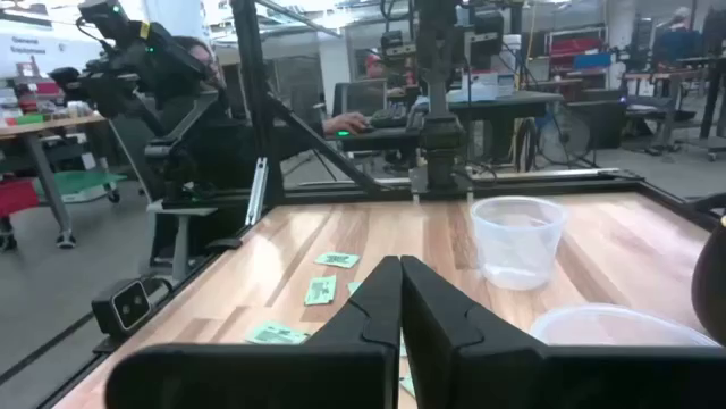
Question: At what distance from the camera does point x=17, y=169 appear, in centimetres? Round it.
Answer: Approximately 280 centimetres

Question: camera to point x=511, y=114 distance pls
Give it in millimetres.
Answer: Approximately 1183 millimetres

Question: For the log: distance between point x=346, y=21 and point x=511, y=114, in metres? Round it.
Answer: Approximately 3.16 metres

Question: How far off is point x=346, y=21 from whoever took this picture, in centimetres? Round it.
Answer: Approximately 381 centimetres

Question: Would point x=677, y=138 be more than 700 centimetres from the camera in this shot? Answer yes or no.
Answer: No

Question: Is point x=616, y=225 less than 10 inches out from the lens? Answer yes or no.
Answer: No

